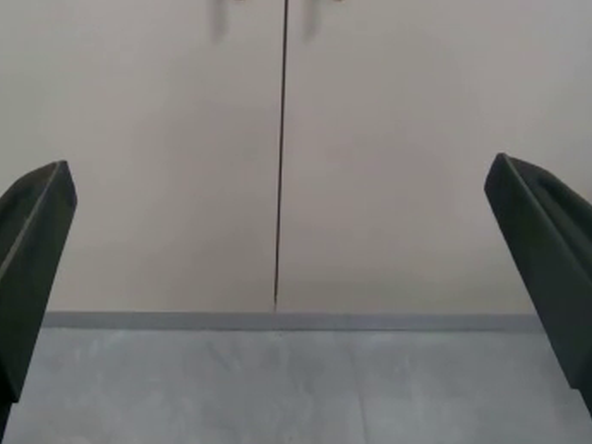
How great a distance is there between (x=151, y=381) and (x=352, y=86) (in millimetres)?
505

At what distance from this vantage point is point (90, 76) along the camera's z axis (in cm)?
48.2

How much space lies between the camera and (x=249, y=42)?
1.553 feet

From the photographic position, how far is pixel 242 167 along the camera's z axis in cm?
57.1

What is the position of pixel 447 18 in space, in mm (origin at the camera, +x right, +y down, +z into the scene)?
(124, -171, 472)

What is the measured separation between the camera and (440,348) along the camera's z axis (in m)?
0.855

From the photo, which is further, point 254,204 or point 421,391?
point 421,391

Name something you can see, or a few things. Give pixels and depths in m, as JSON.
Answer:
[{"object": "closed cabinet doors", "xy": [122, 108], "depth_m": 0.510}]

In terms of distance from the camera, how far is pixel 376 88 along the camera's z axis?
0.516 metres

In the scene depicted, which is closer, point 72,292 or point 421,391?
point 72,292

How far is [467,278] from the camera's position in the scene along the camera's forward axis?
724 millimetres

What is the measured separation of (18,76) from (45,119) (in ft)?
0.160

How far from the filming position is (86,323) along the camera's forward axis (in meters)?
0.819

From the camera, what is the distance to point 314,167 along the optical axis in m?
0.578

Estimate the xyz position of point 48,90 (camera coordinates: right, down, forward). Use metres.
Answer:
(-0.228, -0.122, 0.488)

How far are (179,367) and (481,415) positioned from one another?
1.377 feet

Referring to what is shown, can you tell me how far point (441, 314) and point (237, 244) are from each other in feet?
0.999

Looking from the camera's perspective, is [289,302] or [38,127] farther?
[289,302]
